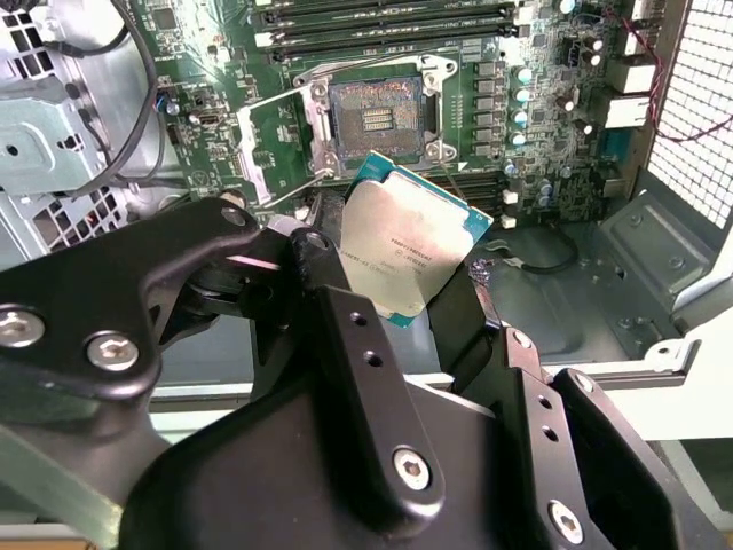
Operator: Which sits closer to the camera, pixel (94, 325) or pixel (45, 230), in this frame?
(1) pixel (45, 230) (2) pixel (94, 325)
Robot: (2)
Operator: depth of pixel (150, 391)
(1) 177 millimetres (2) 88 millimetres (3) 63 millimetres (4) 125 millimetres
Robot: (3)
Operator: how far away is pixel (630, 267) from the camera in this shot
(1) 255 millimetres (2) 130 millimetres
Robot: (1)
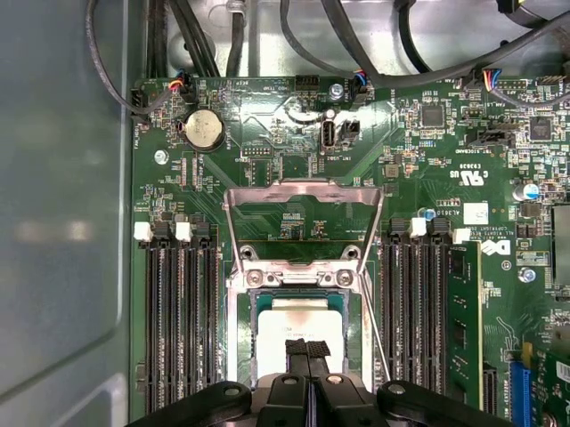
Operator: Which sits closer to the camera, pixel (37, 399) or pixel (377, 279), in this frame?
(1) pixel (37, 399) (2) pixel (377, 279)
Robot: (1)
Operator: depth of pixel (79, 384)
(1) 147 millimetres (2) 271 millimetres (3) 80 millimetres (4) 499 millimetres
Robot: (1)
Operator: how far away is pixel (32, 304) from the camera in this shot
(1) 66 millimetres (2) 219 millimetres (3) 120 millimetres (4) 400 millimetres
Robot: (3)
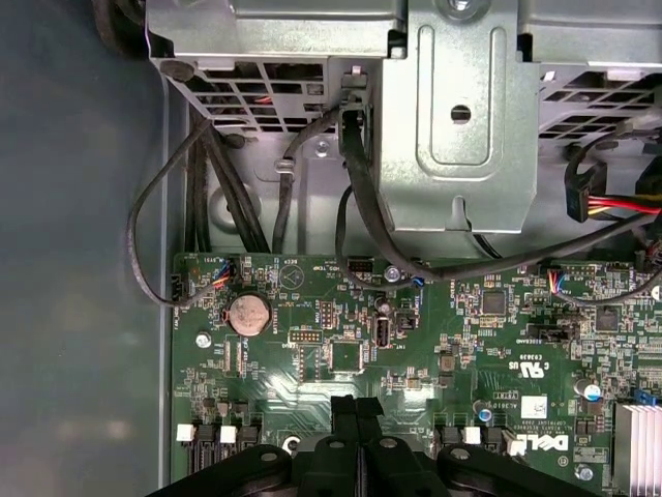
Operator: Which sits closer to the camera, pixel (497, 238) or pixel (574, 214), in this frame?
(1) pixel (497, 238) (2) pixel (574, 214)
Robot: (2)
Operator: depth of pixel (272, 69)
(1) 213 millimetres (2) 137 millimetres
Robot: (2)
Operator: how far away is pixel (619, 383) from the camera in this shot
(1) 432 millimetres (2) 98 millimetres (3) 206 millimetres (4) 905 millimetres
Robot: (3)
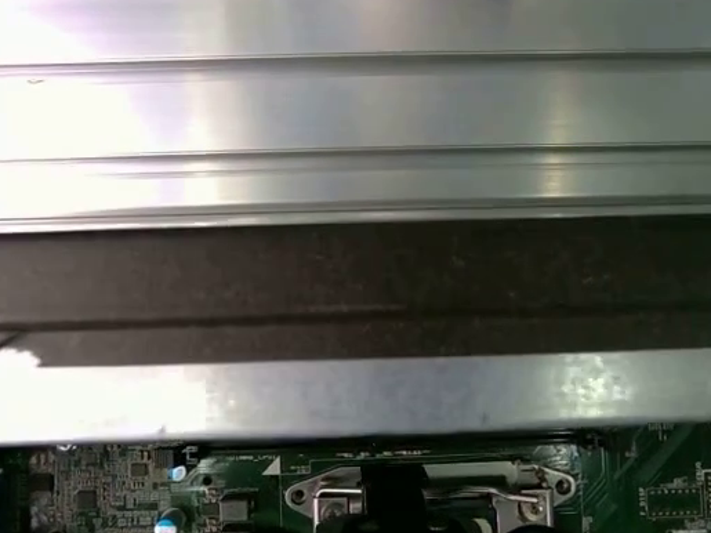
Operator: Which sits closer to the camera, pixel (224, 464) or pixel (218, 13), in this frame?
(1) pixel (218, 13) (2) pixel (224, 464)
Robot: (2)
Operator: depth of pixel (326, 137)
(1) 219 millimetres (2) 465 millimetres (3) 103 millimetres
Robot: (1)
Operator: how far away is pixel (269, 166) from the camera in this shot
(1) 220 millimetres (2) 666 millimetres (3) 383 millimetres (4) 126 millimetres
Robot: (1)
